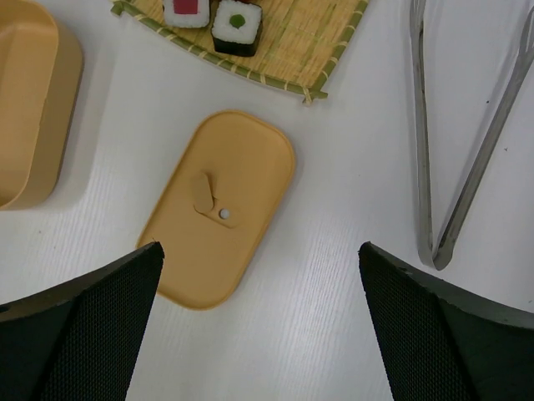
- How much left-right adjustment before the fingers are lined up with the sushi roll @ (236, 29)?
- The off-center distance of the sushi roll @ (236, 29) from the gripper centerline is 2.3 cm to the left.
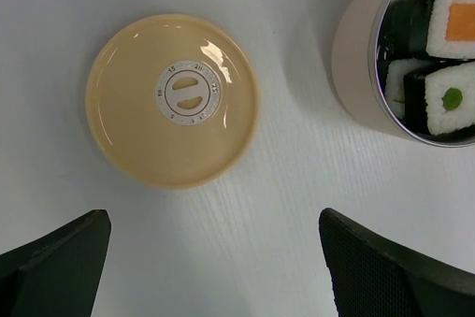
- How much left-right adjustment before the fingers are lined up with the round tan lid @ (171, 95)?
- The off-center distance of the round tan lid @ (171, 95) from the gripper centerline is 2.7 cm to the left.
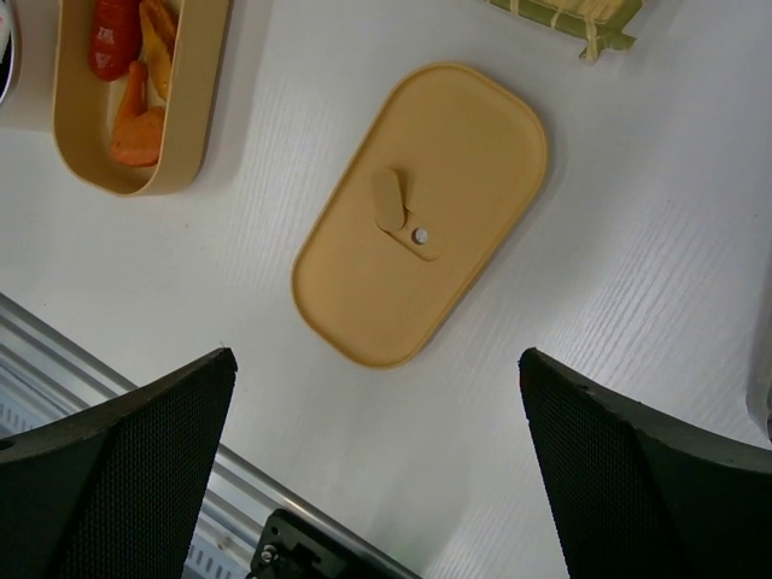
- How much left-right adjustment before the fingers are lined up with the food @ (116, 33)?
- The off-center distance of the food @ (116, 33) from the gripper centerline is 17.5 cm to the left.
